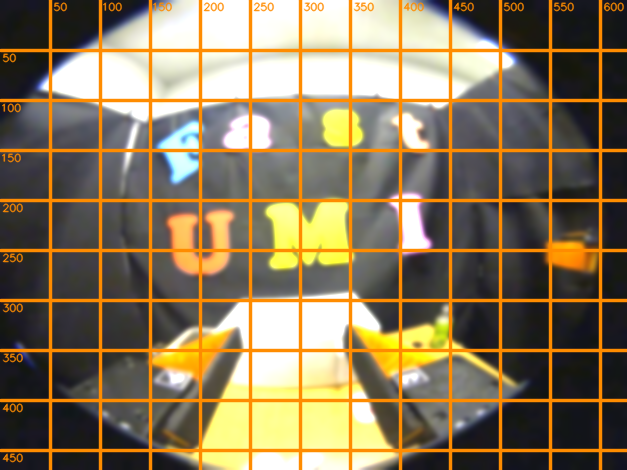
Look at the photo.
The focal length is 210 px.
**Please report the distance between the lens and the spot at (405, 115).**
87.0 cm

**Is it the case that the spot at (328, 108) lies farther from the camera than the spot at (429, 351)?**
Yes

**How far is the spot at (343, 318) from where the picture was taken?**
47.9 cm

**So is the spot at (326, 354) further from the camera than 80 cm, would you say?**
No

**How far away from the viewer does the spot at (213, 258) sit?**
76.9 cm

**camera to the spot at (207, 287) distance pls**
74.9 cm

